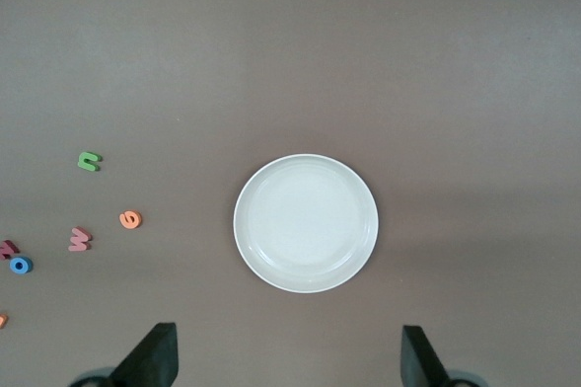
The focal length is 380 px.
Are my finger tips less than 20 cm off from the plate at pixel x=306, y=222? (Y/N)
Answer:
N.
